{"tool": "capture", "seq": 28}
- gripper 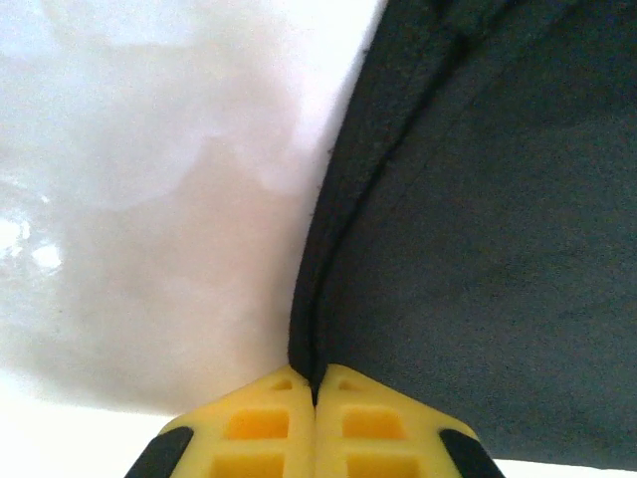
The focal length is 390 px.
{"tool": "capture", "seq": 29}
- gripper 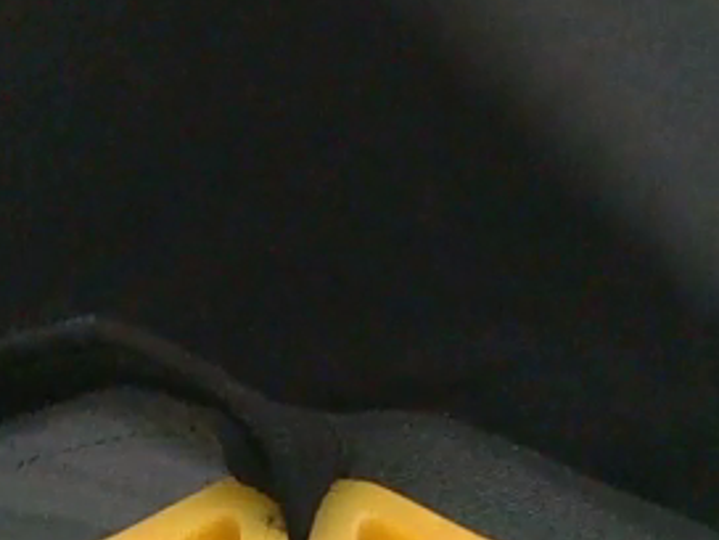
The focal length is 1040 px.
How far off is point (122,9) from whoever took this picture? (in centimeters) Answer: 24.2 cm from the camera.
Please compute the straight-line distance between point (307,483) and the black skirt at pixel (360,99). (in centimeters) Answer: Best guess: 21.3 cm.
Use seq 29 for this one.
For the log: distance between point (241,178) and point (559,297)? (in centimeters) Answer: Roughly 13.5 cm in a straight line.
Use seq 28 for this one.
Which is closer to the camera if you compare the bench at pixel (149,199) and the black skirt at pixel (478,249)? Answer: The bench is closest.
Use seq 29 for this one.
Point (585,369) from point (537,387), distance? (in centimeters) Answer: It comes to 2.3 cm.
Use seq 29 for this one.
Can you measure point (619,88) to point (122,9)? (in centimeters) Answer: Somewhere around 17.5 cm.
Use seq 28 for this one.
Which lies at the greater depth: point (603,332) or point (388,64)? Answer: Point (603,332) is farther.
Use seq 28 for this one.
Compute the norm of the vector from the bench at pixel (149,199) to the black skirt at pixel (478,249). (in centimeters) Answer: 7.0 cm
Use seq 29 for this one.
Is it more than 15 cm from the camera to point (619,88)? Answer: Yes
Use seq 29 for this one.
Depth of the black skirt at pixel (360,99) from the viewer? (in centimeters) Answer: Looks like 29.1 cm.
